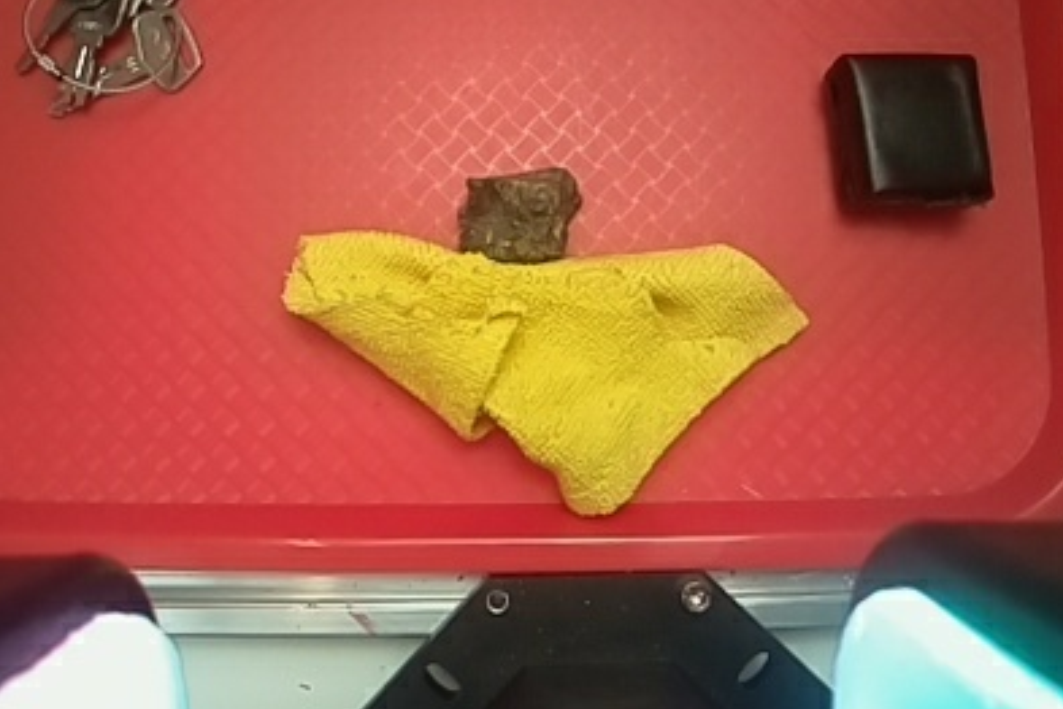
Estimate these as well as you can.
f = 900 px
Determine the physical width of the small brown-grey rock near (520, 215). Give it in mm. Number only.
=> 38
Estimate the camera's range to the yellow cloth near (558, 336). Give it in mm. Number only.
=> 286
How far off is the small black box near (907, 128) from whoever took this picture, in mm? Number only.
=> 284
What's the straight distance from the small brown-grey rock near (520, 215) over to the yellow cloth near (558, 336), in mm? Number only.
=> 42
